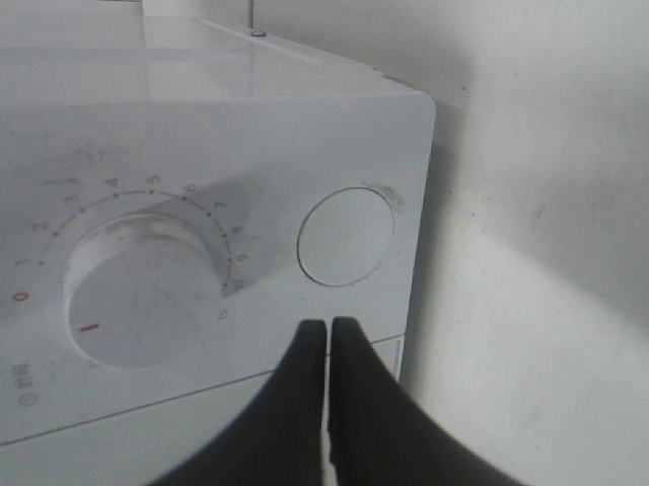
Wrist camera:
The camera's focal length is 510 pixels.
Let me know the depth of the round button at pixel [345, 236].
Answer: 0.164 m
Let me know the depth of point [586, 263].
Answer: 0.139 m
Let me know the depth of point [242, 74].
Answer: 0.171 m
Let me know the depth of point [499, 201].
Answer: 0.166 m
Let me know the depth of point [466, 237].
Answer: 0.183 m
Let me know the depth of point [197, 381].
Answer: 0.162 m
